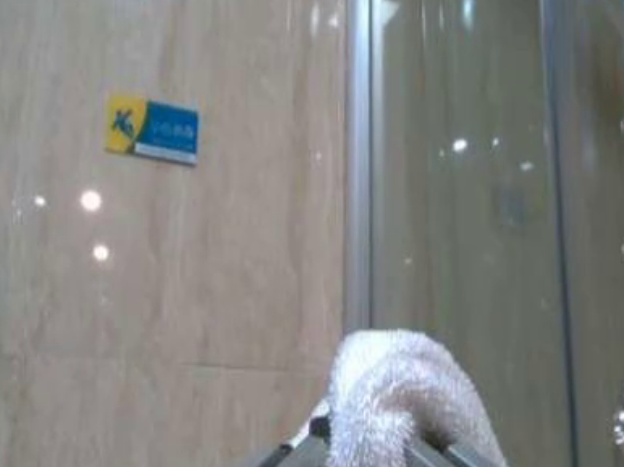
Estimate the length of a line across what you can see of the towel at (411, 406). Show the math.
True size: about 5.5 cm
Endpoints: (329, 416), (478, 399)
Apparent size = sqrt((478 - 329)^2 + (416 - 399)^2) = 150 px
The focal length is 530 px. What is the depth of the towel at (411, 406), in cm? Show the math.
Depth = focal length * true size / apparent size = 530 * 5.5 / 150 = 19.4 cm
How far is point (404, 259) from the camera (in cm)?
81.7
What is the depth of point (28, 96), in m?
0.679
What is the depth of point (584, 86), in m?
0.464
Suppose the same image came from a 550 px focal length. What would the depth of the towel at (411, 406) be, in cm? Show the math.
Depth = focal length * true size / apparent size = 550 * 5.5 / 150 = 20.2 cm
